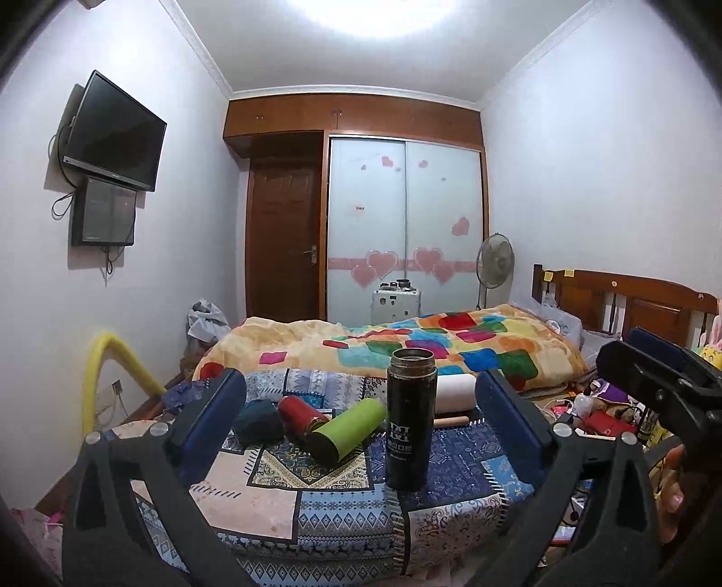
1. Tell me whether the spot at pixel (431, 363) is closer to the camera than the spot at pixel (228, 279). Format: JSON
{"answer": true}
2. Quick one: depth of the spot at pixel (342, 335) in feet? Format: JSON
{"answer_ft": 4.3}
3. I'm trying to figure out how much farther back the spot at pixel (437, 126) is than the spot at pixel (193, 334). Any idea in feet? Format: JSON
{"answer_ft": 2.0}
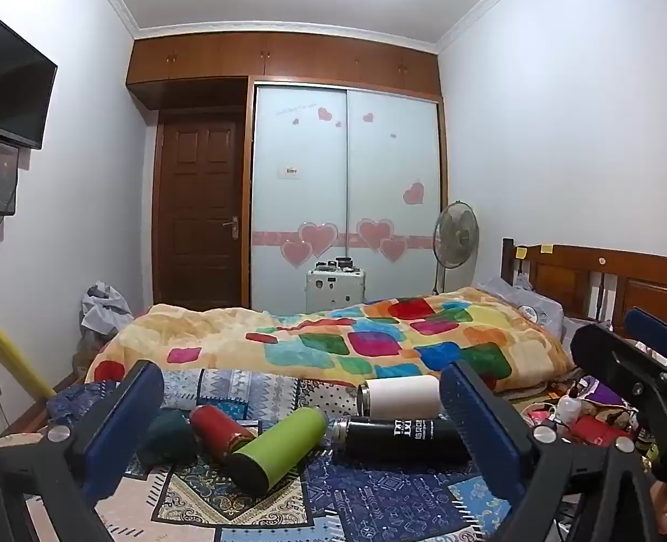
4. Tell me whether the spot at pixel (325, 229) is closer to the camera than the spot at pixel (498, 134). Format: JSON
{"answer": false}
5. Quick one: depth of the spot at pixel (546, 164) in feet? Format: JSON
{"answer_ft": 4.7}
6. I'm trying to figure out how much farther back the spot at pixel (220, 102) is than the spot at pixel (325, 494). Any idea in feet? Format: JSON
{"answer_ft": 7.4}
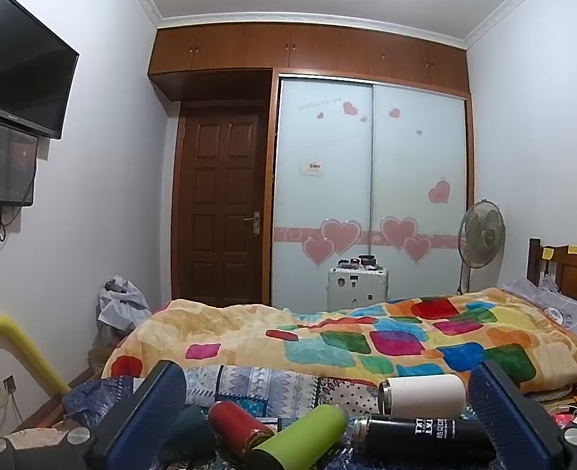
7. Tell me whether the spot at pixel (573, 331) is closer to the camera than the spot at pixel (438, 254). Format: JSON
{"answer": true}
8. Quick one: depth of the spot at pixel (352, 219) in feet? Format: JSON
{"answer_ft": 7.9}
